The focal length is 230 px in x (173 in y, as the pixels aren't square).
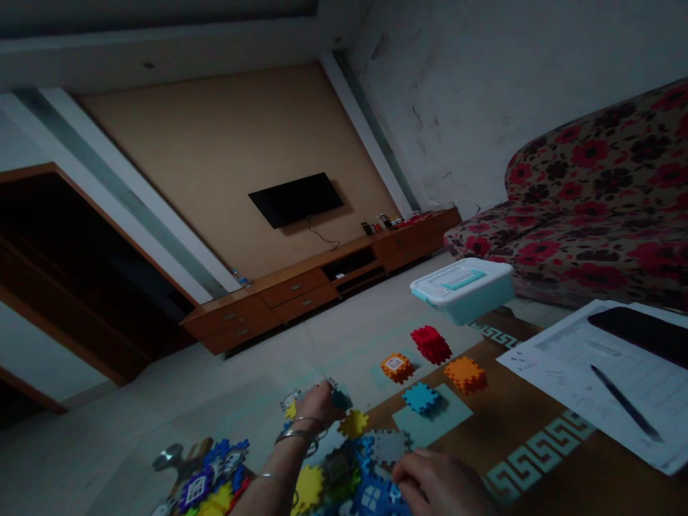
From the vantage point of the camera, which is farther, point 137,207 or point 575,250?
point 137,207

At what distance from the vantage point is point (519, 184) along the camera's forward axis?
48.97 inches

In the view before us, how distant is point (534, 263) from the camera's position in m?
0.830

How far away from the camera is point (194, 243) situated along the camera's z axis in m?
2.042

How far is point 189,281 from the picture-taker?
220.0 cm

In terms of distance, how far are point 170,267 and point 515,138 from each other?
292.4cm

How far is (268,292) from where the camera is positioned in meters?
1.879

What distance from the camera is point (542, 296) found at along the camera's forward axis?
93.0 centimetres

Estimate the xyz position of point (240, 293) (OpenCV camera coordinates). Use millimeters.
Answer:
(-952, 440, 2242)

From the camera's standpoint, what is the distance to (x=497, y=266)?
0.566 metres

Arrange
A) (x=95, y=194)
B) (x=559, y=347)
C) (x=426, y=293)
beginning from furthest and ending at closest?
(x=95, y=194), (x=426, y=293), (x=559, y=347)

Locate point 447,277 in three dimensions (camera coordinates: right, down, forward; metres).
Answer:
(0.302, 0.076, 0.637)

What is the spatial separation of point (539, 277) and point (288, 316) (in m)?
1.847

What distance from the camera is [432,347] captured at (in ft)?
1.527

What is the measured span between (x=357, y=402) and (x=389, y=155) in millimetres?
2602

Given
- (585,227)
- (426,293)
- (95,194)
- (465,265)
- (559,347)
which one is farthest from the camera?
(95,194)

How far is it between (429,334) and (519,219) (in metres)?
1.099

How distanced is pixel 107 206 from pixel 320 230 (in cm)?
155.7

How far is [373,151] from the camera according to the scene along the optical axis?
2.200m

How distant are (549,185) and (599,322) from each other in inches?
36.84

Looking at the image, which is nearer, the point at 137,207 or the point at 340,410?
the point at 340,410

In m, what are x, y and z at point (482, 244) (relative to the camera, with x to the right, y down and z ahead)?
(0.673, -0.085, 1.038)

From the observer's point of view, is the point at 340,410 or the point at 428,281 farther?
the point at 428,281
